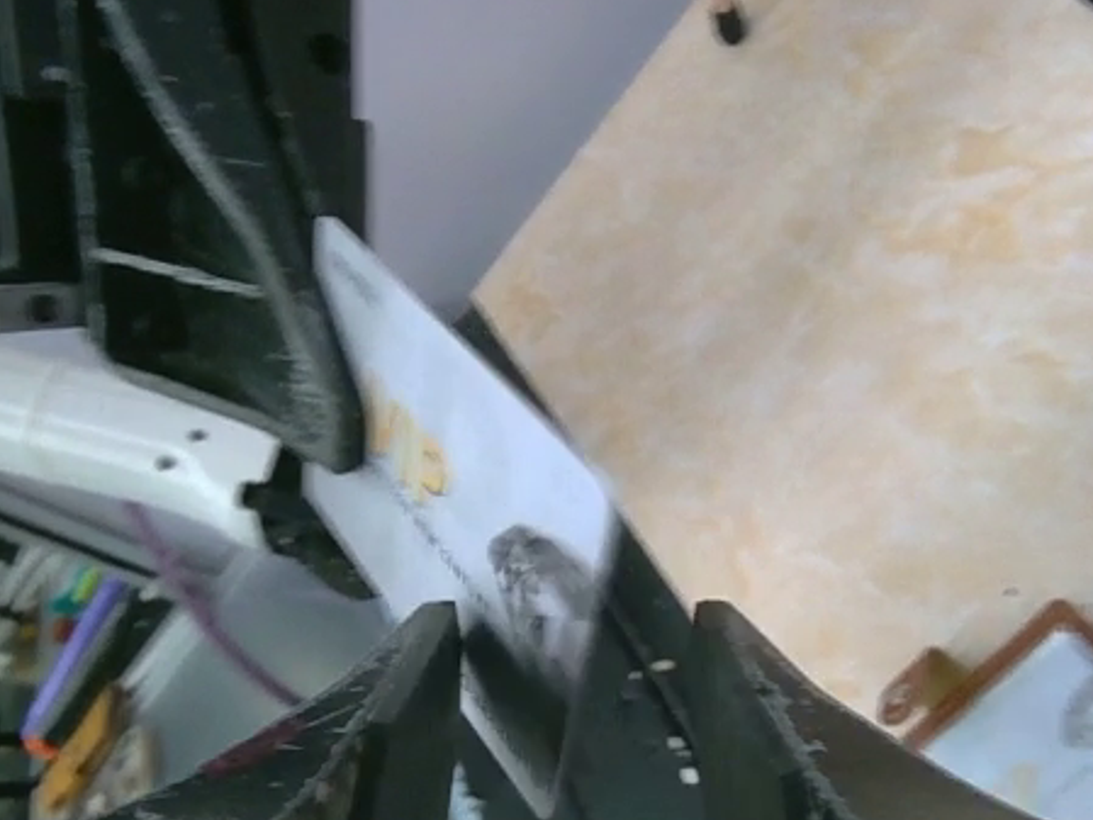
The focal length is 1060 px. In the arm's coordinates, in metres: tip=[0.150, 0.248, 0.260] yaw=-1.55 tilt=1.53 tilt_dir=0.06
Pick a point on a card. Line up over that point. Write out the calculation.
Card: at (471, 517)
Spot straight below the gripper: (576, 619)
Gap right in the picture ~ 0.001 m
Gap up in the picture ~ 0.006 m
Picture right, in the arm's axes = (cos(yaw), sin(yaw)) = (cos(-1.55), sin(-1.55)) = (0.021, -1.000)
Picture up, in the arm's axes = (-sin(yaw), cos(yaw)) = (1.000, 0.021)
Move = gap right * picture right + gap up * picture up = 0.001 * (0.021, -1.000) + 0.006 * (1.000, 0.021) = (0.006, -0.001) m
Target = tip + move = (0.150, 0.248) + (0.006, -0.001) = (0.156, 0.247) m
Distance to move = sqrt(0.006**2 + (-0.001)**2) = 0.006 m
Lined up to begin with (within 0.02 m)? 0.006 < 0.02, so yes
